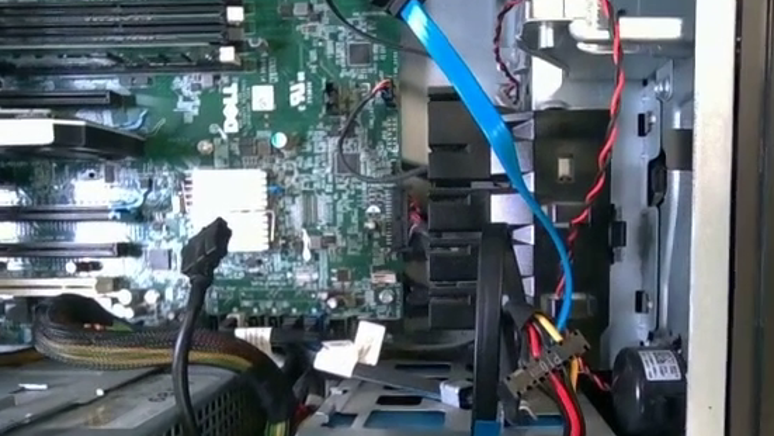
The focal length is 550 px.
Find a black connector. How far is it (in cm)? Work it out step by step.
Location: (205, 251)
Edges: (189, 278), (223, 220)
Size in pixels = sqrt((223 - 189)**2 + (278 - 220)**2) = 67 px
Actual size ~ 2.9 cm
Distance from the camera = focal length * actual size / size in pixels = 550 * 2.9 / 67 = 23.8 cm
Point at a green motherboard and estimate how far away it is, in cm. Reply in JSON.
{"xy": [240, 134], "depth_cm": 30.1}
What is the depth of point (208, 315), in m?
0.307
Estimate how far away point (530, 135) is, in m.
0.217
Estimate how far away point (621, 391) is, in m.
0.197
